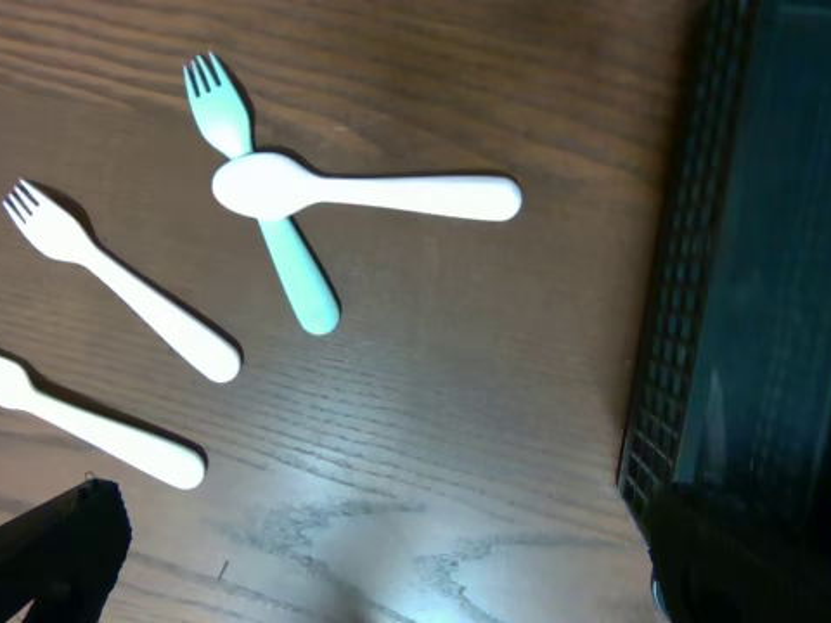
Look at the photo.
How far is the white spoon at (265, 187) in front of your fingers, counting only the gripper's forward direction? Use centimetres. Around 22.0 cm
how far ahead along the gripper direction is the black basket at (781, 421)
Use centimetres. Around 16.2 cm
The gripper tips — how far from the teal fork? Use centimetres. Around 25.1 cm
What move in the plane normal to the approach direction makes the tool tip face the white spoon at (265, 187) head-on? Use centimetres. 6.0 cm left, 0.2 cm up
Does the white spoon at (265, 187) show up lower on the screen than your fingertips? No
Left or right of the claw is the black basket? Right
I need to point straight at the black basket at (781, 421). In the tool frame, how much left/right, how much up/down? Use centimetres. 20.6 cm right, 10.4 cm down
